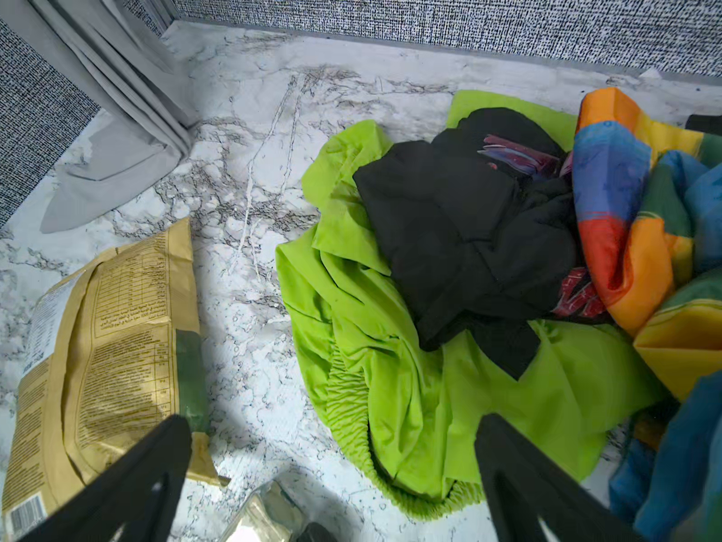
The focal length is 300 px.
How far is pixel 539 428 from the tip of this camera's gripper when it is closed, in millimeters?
163

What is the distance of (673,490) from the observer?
7.26 inches

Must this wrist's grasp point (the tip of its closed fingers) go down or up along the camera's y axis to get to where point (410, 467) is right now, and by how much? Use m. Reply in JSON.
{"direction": "down", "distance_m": 0.077}

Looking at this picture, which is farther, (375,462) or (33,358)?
(33,358)

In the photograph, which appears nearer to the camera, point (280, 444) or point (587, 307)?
point (587, 307)

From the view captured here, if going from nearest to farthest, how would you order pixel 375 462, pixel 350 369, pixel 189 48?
pixel 375 462 < pixel 350 369 < pixel 189 48

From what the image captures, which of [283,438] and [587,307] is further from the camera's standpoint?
[283,438]

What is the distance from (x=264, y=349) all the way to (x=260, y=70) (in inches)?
16.16

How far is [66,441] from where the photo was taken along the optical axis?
21.6 centimetres

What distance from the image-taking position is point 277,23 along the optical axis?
519 millimetres

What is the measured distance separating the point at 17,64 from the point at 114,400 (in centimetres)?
56.5

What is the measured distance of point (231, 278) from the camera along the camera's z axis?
339 mm

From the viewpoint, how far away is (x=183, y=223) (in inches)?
13.09

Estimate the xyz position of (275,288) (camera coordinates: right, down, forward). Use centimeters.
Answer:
(-9.7, 1.8, 32.9)

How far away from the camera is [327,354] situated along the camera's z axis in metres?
0.289

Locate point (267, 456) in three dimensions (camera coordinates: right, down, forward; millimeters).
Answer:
(-86, 157, 272)

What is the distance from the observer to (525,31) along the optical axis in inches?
15.87

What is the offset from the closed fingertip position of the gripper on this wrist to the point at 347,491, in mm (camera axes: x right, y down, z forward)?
(-3, 124, 162)

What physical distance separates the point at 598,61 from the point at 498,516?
19.99 inches

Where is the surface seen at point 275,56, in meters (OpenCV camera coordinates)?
(-0.140, -0.325, 0.468)

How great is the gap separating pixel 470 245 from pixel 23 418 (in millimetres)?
396

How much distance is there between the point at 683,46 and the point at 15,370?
847mm

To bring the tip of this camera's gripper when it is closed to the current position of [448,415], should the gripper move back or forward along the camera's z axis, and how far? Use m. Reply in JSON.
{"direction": "forward", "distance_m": 0.116}

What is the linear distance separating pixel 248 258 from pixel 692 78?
0.545m

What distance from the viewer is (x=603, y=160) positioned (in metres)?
0.222

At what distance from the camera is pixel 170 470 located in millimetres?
81

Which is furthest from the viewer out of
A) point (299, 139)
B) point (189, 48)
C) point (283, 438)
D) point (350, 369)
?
point (189, 48)
